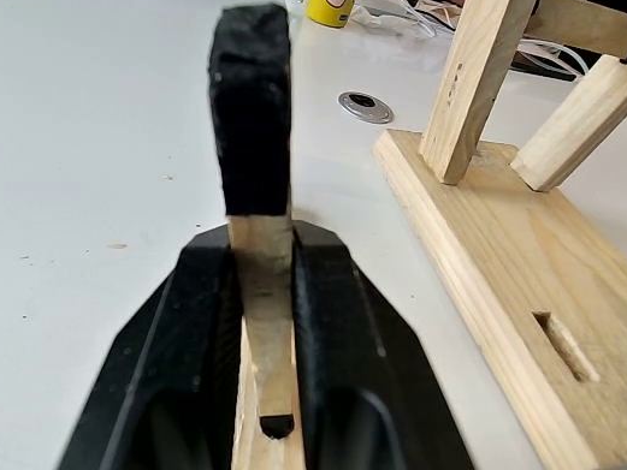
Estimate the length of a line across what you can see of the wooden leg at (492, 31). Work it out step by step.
Physical size ≈ 3.4 cm
Edges: (461, 20), (518, 41)
Size in pixels = √((518 - 461)² + (41 - 20)²) = 61 px
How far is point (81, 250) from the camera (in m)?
0.187
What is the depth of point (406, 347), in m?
0.059
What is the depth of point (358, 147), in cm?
32.3
